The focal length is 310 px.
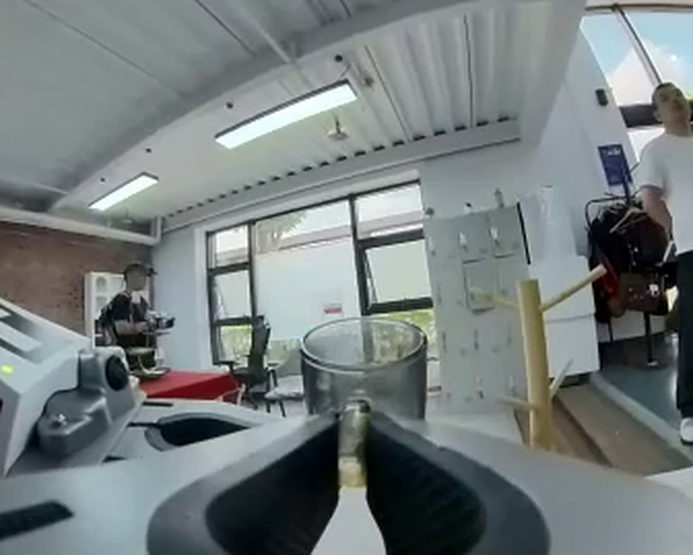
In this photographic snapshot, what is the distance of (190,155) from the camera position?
3.111 metres

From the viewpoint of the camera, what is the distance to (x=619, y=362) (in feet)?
7.289

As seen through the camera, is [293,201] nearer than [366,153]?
No

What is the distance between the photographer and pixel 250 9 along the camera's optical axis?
1.485 m

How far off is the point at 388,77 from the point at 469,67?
681mm

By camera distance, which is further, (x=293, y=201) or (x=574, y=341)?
(x=293, y=201)

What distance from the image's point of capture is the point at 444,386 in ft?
9.093

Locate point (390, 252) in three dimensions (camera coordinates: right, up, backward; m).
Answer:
(0.549, 0.306, -3.811)

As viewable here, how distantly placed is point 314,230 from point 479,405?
115.13 inches

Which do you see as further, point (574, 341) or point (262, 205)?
point (262, 205)

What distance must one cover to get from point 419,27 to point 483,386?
2.964 meters

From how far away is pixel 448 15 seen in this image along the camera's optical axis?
144.8cm

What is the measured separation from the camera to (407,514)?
80 mm

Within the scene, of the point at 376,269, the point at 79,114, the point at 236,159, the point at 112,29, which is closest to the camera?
the point at 112,29

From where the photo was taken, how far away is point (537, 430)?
0.258 metres

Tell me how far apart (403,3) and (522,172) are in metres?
2.247

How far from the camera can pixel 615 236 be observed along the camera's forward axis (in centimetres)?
219.7

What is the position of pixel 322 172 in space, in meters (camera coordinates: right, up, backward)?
(-0.300, 1.317, -3.763)

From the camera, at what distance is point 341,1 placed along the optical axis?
150.7cm

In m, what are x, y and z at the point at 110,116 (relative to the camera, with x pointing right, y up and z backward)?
(-2.083, 1.394, -2.161)

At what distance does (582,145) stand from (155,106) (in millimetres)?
4237

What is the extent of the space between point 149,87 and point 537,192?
3.415 metres

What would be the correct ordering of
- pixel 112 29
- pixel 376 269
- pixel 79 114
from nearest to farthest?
pixel 112 29
pixel 79 114
pixel 376 269
